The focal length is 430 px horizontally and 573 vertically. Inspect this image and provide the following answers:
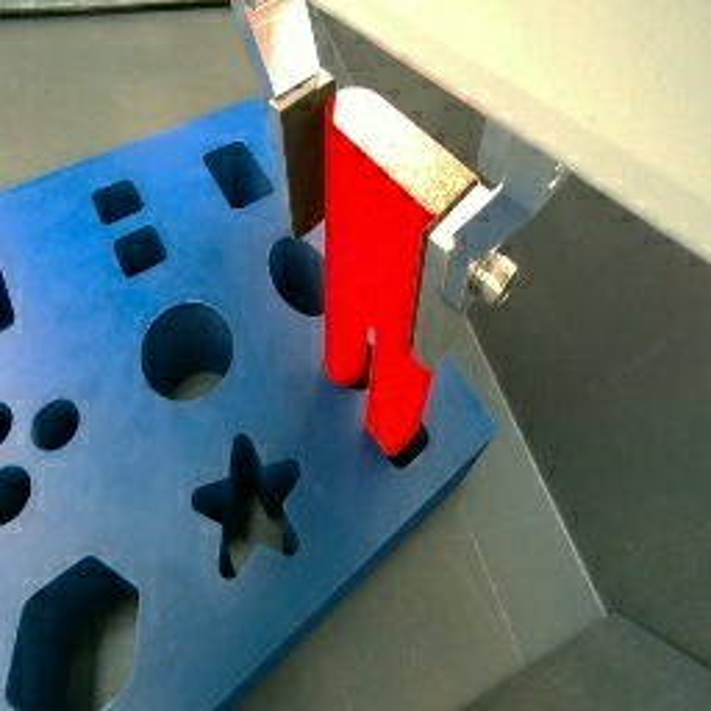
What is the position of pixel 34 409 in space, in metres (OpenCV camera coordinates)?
(-0.134, 0.018, 0.185)

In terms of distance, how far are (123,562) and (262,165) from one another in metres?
0.18

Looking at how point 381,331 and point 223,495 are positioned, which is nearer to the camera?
point 381,331

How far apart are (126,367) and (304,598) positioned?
0.368 feet

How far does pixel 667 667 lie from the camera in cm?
19.3

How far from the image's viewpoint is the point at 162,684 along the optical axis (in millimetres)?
150

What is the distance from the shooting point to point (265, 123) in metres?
0.29

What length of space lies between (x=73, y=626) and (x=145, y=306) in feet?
0.37

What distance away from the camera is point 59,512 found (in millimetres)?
169

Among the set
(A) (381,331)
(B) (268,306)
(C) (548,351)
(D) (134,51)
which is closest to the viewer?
(A) (381,331)

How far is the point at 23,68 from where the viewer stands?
0.35 m

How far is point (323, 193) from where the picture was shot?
152mm

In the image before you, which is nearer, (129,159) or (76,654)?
(76,654)

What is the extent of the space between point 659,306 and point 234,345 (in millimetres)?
203

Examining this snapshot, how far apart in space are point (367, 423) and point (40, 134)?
1.024 feet

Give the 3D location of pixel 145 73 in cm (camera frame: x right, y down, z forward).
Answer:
(-17.6, -18.4, 37.4)

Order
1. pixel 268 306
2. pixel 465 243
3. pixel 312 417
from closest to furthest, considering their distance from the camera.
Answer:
1. pixel 465 243
2. pixel 312 417
3. pixel 268 306

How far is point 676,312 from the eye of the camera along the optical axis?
0.20 m

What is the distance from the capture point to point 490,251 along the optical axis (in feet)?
0.35

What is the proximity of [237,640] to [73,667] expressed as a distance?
0.287 feet

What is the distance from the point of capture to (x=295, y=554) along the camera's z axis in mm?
175

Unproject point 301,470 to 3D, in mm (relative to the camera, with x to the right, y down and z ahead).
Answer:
(-20, 38, 190)

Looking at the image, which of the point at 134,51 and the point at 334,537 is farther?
the point at 134,51
